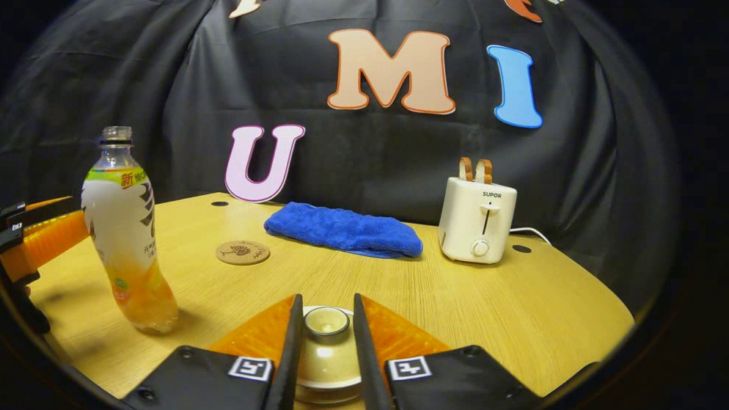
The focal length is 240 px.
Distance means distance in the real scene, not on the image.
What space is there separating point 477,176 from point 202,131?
1.126m

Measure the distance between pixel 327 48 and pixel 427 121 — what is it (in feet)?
1.533

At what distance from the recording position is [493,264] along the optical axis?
0.425 metres

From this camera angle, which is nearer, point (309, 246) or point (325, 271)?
point (325, 271)

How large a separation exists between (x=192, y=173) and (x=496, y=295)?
1210 mm

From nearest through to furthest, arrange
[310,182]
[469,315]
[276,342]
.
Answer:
[276,342] → [469,315] → [310,182]

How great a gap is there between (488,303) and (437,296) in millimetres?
82

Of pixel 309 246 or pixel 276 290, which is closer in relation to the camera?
pixel 276 290

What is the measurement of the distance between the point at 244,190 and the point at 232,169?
118 mm

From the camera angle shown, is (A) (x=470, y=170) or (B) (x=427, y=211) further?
(B) (x=427, y=211)

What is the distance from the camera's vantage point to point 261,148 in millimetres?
815

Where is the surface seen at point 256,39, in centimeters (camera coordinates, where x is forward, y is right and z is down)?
(70.0, -44.3, -83.7)

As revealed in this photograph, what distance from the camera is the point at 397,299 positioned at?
11.68 inches

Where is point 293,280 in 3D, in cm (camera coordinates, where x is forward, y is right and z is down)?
(31.4, -9.9, 12.6)

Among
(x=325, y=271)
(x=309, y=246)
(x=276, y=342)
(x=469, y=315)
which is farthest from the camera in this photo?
(x=309, y=246)

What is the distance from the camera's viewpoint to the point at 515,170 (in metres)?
0.588

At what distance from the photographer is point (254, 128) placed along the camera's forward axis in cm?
79.1

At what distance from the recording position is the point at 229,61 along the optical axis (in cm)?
75.1

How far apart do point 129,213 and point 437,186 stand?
711 millimetres

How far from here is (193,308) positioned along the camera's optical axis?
19.0 centimetres

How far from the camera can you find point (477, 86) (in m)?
0.572

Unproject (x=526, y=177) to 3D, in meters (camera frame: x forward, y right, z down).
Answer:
(0.578, 0.494, -0.084)

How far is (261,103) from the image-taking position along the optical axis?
2.530ft
